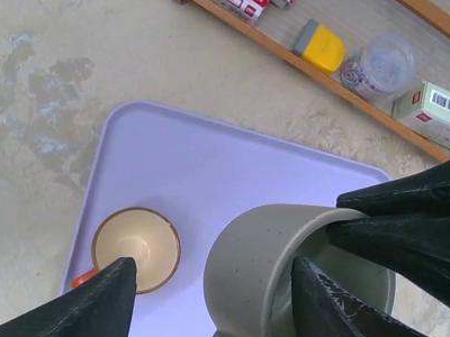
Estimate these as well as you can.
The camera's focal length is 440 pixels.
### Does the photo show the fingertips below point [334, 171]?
Yes

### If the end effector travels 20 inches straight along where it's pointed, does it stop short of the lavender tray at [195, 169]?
No

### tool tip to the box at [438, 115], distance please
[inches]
15.1

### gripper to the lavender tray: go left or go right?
left

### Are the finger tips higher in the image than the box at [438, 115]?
No

